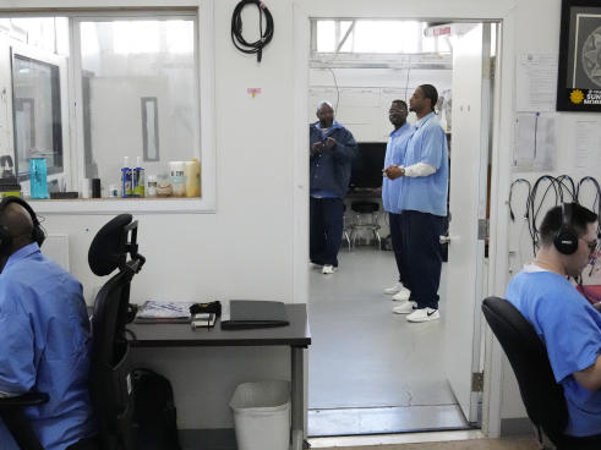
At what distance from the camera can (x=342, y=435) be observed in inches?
150

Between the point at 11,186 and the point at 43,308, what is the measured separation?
1.26 m

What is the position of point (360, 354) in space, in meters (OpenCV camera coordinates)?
(0.38, 0.82, 5.11)

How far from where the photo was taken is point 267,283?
3.64 m

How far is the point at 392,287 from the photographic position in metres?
7.02

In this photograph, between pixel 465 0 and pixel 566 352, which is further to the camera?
pixel 465 0

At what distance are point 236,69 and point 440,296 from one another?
3.51 metres

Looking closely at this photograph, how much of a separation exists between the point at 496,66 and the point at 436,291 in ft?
8.37

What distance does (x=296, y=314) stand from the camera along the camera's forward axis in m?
3.40

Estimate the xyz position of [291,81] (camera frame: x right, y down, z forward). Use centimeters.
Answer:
(-4, -62, 356)

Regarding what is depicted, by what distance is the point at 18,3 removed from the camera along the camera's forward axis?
11.4ft

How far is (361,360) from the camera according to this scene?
16.3ft

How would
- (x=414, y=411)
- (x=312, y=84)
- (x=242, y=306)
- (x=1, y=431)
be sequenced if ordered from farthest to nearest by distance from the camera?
(x=312, y=84)
(x=414, y=411)
(x=242, y=306)
(x=1, y=431)

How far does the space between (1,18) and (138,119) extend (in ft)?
2.45

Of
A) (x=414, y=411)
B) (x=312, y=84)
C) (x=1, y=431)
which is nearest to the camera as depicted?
(x=1, y=431)

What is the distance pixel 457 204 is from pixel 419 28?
5.56 m

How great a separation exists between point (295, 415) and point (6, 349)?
4.36 ft

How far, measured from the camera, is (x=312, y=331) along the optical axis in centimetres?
569

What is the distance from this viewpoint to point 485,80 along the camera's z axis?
150 inches

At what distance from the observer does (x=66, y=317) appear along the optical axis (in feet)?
8.12

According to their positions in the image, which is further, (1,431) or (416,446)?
(416,446)

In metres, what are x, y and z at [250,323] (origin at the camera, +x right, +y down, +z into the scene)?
(-0.20, 0.39, 3.19)

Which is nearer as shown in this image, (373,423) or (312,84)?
(373,423)
